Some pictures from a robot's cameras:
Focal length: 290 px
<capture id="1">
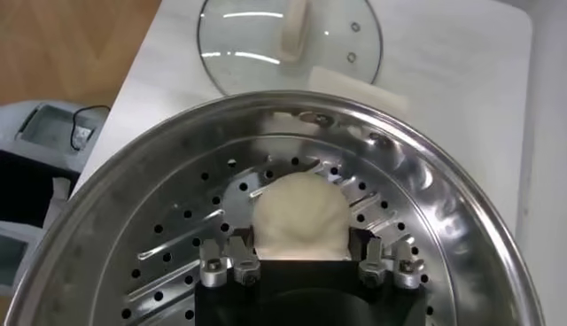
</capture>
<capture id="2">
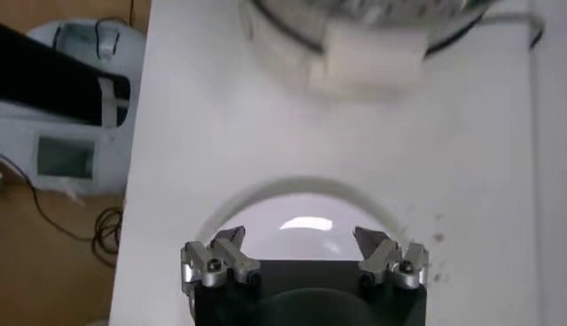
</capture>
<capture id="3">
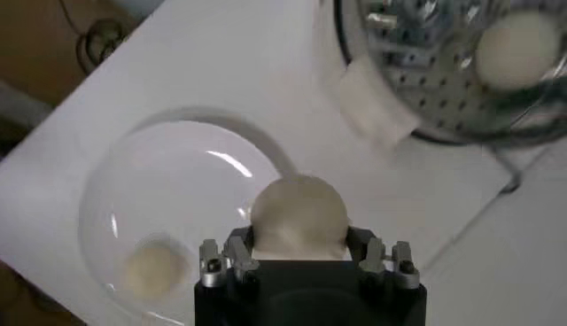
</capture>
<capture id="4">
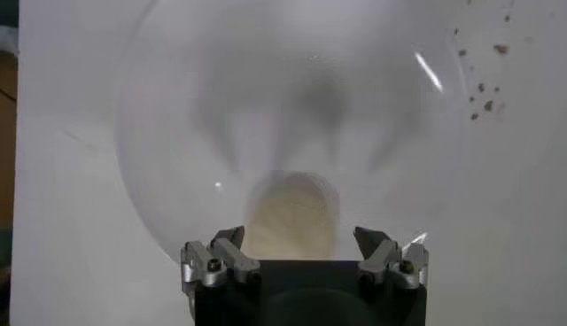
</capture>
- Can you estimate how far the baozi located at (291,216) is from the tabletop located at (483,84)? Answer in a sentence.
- From the tabletop located at (483,84) to the baozi located at (291,216) it is 9.3in.
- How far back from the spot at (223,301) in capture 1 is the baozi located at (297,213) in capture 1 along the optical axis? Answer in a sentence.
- The distance from the camera to the baozi located at (297,213) in capture 1 minus the distance to the spot at (223,301) in capture 1 comes out to 3.7in.
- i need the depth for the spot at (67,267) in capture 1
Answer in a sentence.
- The spot at (67,267) in capture 1 has a depth from the camera of 8.2in.
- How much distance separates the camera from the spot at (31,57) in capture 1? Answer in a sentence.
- The range from the camera to the spot at (31,57) in capture 1 is 40.8in.
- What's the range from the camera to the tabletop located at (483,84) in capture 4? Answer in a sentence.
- Along the camera's viewing axis, the tabletop located at (483,84) in capture 4 is 11.5in out.
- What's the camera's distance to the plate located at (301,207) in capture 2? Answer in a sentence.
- The distance from the camera to the plate located at (301,207) in capture 2 comes out to 15.5in.
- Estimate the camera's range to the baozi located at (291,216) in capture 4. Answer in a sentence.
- From the lens, the baozi located at (291,216) in capture 4 is about 11.3in away.
